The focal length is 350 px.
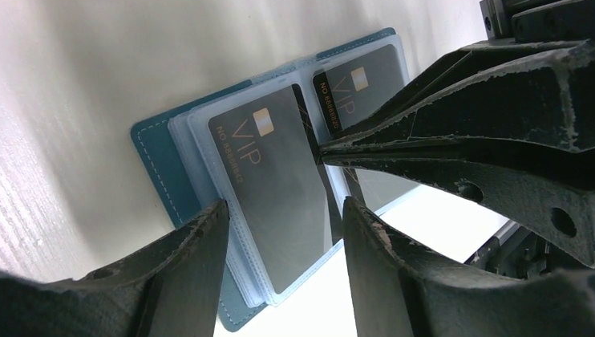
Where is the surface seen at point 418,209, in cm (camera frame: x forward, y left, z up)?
(24.1, -8.4, -2.8)

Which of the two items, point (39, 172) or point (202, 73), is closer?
point (39, 172)

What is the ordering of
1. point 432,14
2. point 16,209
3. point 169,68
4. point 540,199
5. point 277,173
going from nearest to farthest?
point 540,199, point 16,209, point 169,68, point 277,173, point 432,14

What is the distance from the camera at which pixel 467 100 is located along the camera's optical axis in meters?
0.10

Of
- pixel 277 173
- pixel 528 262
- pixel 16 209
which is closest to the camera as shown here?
pixel 16 209

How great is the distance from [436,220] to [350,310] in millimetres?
94

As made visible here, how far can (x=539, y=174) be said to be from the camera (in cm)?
9.0

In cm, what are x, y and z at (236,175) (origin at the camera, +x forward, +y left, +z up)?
(15.1, 2.7, -0.3)

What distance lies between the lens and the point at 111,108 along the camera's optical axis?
0.430 feet

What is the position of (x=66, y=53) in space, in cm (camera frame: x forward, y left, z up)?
(12.1, 8.3, 4.2)

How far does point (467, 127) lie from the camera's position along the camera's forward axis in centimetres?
10.7

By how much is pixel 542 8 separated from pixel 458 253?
21.9cm

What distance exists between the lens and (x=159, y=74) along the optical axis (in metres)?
0.14

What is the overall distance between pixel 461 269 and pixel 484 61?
0.09 metres

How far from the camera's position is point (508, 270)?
30.6 centimetres

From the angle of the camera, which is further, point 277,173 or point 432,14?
point 432,14

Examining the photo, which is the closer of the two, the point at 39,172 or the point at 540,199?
the point at 540,199

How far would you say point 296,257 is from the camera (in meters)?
0.17

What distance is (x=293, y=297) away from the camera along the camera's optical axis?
0.615 ft

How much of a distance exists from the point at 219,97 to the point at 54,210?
0.08 metres

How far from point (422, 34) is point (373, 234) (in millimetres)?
178

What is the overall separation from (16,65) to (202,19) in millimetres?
70

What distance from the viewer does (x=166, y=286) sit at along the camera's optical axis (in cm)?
7.1
